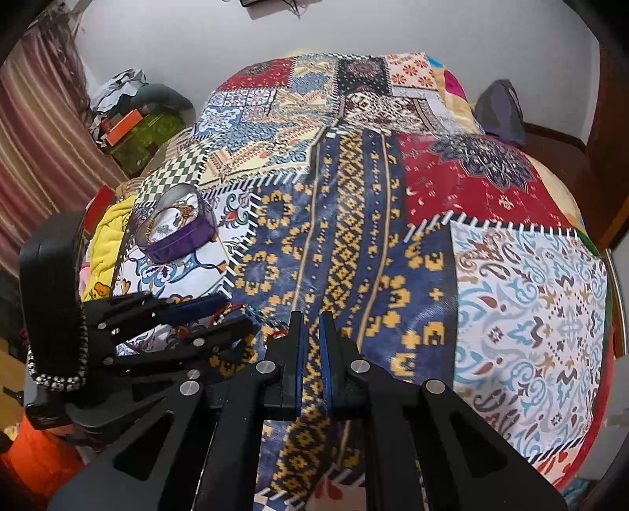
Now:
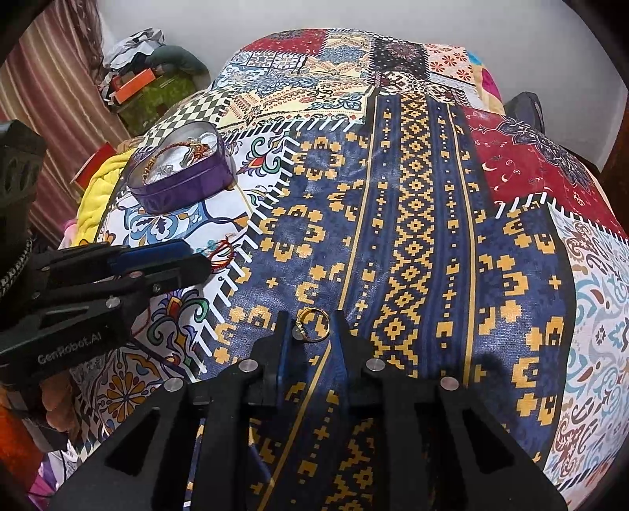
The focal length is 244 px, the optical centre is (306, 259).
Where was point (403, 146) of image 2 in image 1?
[340, 188]
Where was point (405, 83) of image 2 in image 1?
[368, 104]
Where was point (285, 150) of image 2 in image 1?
[251, 205]
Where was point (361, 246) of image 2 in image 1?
[304, 277]
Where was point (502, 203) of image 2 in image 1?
[413, 227]
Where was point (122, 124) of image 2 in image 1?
[116, 164]
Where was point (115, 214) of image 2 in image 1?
[128, 265]
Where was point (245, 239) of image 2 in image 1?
[224, 280]
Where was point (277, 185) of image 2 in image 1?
[247, 235]
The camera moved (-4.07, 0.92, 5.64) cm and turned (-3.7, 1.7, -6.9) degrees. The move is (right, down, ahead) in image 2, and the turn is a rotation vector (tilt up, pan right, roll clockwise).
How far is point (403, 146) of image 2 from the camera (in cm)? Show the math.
Same point in image 1: (340, 188)
Lens distortion: too large to triangulate
Estimated depth ≈ 16.3 cm
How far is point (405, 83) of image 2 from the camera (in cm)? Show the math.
Same point in image 1: (368, 104)
Lens distortion: too large to triangulate
Estimated depth ≈ 39.1 cm
